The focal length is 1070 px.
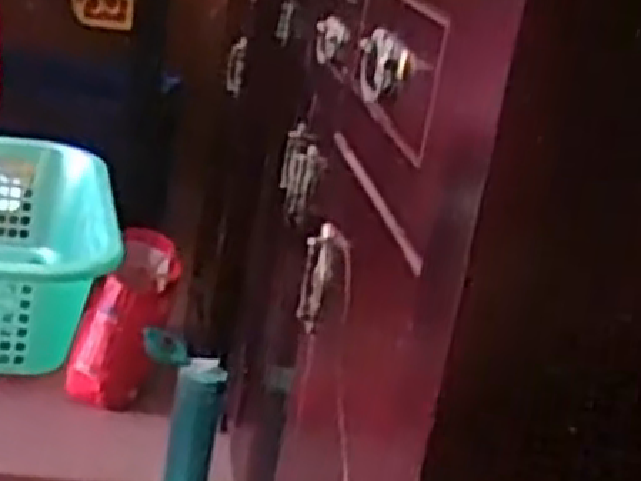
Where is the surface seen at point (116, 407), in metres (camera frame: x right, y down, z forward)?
(-0.335, 0.274, 1.735)

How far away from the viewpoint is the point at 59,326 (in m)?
0.729

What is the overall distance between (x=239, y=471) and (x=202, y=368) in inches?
7.82

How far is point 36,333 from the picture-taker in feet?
2.386

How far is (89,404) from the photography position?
172.3cm

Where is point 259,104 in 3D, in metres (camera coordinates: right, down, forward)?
(-0.096, -0.210, 1.654)

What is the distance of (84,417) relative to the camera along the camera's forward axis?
170.7cm

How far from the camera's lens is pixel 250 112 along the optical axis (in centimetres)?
167.3

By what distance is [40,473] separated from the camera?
1.547 meters

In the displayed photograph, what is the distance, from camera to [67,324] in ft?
2.400

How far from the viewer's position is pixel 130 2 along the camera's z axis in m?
1.755

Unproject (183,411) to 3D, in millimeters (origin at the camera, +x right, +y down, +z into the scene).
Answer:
(-189, 236, 1468)

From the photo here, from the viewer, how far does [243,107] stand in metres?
1.682

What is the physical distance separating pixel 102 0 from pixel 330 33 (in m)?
0.839
